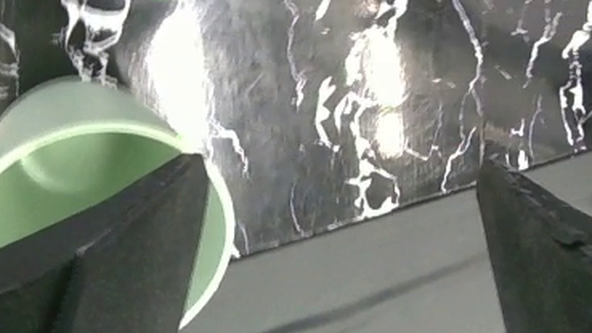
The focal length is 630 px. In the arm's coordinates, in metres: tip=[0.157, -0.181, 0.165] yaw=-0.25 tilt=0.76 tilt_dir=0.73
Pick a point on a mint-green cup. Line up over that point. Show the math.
Mint-green cup: pixel (108, 151)
Where the gripper would land: (183, 55)
Error right in the picture ≈ -0.036 m
Error up in the picture ≈ -0.039 m
Picture right, in the arm's axes = (cos(yaw), sin(yaw)) = (cos(-0.25), sin(-0.25)) = (0.969, -0.247)
Picture up, in the arm's axes = (-sin(yaw), cos(yaw)) = (0.247, 0.969)
Move = error right × picture right + error up × picture up = -0.036 × (0.969, -0.247) + (-0.039) × (0.247, 0.969) = (-0.045, -0.029) m
Goal = tip + move = (0.157, -0.181) + (-0.045, -0.029) = (0.112, -0.210) m
Distance to move = √((-0.045)² + (-0.029)²) = 0.054 m
Already lined up (within 0.02 m)? 0.054 ≥ 0.02, so no
